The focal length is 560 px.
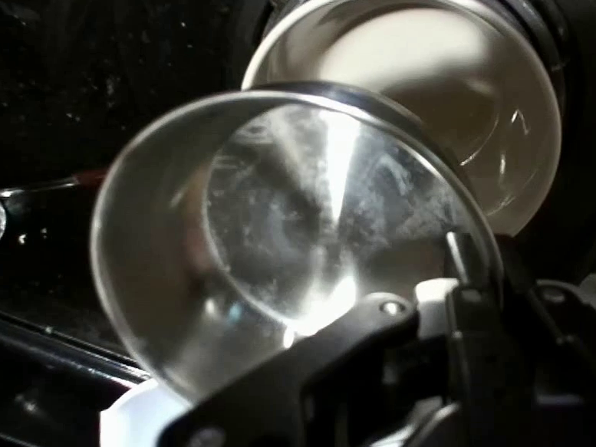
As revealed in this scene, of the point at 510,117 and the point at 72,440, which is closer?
the point at 510,117

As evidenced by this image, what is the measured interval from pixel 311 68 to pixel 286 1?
4.3cm

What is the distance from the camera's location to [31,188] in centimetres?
49.0

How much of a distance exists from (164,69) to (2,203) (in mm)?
216

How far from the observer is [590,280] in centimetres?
40.0

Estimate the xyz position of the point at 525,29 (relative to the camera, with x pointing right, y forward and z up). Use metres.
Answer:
(0.127, 0.298, 0.109)

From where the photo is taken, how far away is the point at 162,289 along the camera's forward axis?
20.4 cm

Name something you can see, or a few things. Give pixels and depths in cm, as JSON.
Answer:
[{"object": "grey bowl", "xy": [509, 101], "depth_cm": 29.7}]

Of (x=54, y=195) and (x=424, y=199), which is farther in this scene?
(x=54, y=195)

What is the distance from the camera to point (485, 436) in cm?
7.5

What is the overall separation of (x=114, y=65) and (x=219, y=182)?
9.32 inches

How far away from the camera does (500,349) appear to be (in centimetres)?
9.7

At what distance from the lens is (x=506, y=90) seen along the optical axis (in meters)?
0.29

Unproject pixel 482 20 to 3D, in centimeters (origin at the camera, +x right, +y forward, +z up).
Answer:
(9.4, 27.5, 10.4)

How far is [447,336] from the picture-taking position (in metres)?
0.11

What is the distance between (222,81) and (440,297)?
289 millimetres

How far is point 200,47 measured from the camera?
0.37 metres

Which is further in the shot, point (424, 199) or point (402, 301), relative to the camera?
point (424, 199)
